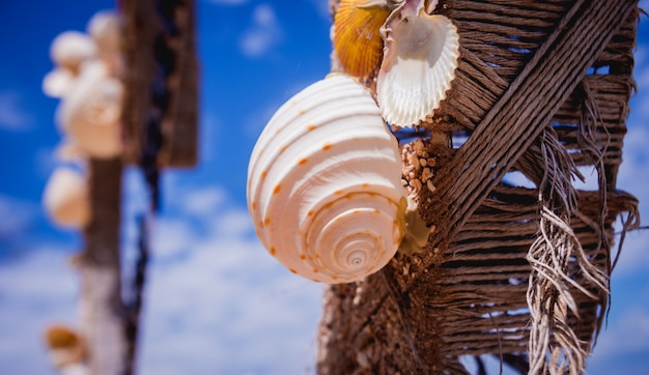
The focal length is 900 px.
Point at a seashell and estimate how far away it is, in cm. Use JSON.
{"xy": [329, 184], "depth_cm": 46.3}
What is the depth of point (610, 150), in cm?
52.9
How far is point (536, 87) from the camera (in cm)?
49.2
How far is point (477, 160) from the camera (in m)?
0.49
